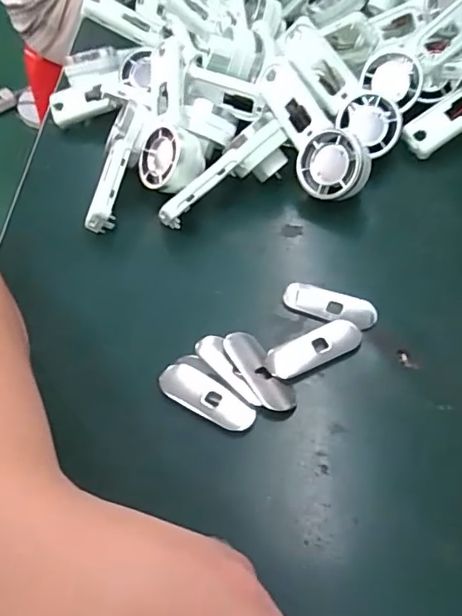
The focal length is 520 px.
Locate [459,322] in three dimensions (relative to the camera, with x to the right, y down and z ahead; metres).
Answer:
(0.117, 0.007, 0.266)

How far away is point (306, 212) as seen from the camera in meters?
0.328

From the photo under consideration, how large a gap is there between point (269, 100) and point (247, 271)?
11.2cm

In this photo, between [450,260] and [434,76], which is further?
[434,76]

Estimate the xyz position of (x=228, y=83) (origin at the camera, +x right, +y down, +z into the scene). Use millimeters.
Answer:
(-2, -145, 343)

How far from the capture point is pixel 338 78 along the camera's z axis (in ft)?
1.068

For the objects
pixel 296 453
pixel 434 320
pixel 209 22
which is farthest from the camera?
pixel 209 22

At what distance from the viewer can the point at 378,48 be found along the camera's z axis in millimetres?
338

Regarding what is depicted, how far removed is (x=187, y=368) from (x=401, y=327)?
11.2 centimetres

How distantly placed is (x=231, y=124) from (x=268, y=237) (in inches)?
3.31

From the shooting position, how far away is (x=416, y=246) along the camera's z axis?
0.984 ft

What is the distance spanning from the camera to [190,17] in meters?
0.388

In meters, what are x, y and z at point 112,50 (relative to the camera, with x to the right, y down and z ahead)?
(-0.088, -0.192, 0.399)

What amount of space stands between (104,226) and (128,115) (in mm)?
77

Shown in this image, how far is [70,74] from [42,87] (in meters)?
0.738

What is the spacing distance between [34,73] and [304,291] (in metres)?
0.953

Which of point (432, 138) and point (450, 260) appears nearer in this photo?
point (450, 260)

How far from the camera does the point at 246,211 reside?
342 mm

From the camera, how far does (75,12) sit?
2.742 feet

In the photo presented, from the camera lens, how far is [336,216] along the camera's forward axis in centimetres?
32.6

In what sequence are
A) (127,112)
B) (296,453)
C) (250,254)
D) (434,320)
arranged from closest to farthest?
(296,453) < (434,320) < (250,254) < (127,112)

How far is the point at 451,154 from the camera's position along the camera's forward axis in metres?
0.342

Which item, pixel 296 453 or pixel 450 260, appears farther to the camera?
pixel 450 260
